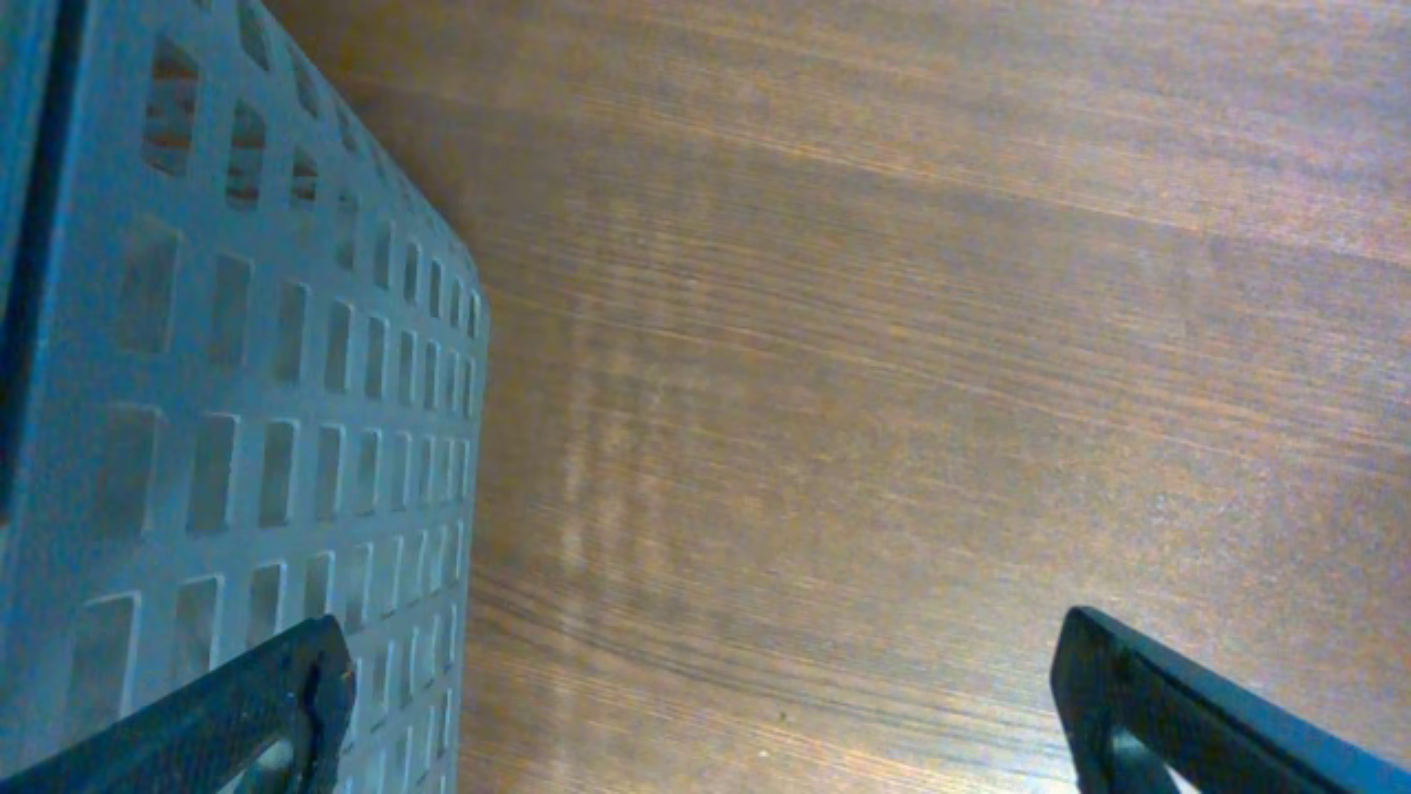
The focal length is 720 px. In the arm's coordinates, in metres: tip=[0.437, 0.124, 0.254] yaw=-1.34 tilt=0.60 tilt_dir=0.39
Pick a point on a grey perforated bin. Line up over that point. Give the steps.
Grey perforated bin: at (248, 342)
Where the gripper would land: (764, 538)
Error right in the picture ≈ -0.114 m
Error up in the picture ≈ 0.056 m
Picture right, in the arm's axes = (cos(yaw), sin(yaw)) = (cos(-1.34), sin(-1.34)) = (0.229, -0.973)
Picture up, in the arm's axes = (-sin(yaw), cos(yaw)) = (0.973, 0.229)
Move = error right × picture right + error up × picture up = -0.114 × (0.229, -0.973) + 0.056 × (0.973, 0.229) = (0.028, 0.124) m
Target = tip + move = (0.437, 0.124) + (0.028, 0.124) = (0.465, 0.248) m
Distance to move = √(0.028² + 0.124²) = 0.127 m
Already lined up (within 0.02 m)? 0.127 ≥ 0.02, so no
